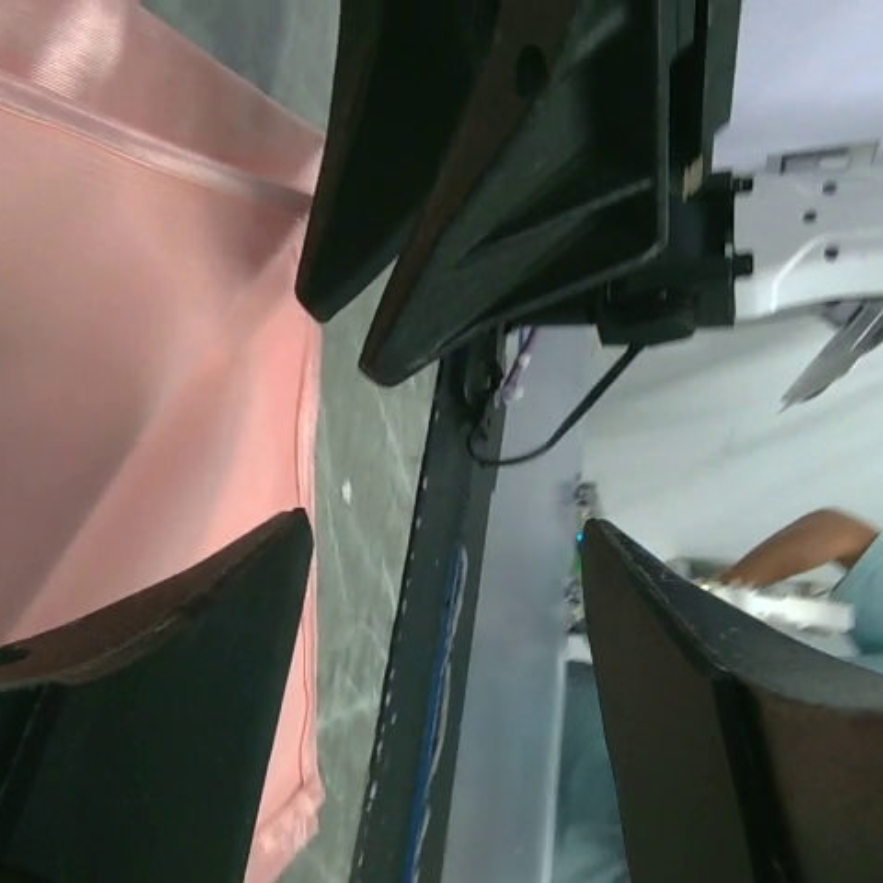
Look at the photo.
1. I'm aiming for the napkin at (89, 368): left or right from here? Reply in plain English.
Left, judging by the image.
2. What advance is still needed to bring the fingertips level with the napkin at (89, 368)? Roughly is fine. Reply in plain English.
Looks like 3 cm.
